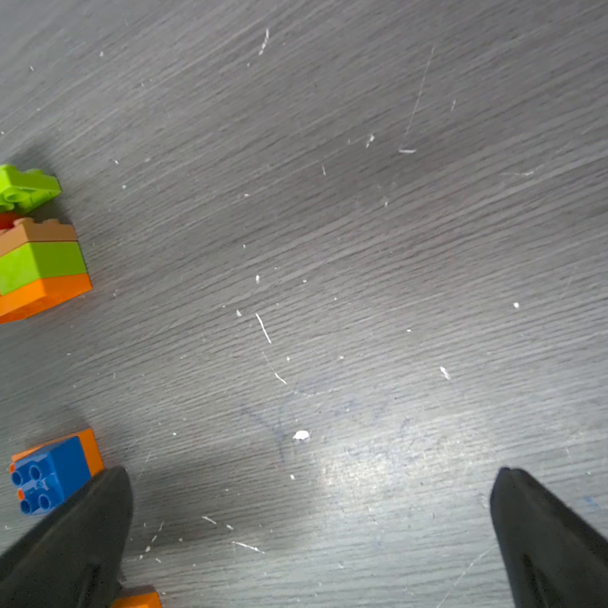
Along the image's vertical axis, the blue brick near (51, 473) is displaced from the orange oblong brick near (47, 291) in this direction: down.
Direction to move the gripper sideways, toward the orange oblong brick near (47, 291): left.
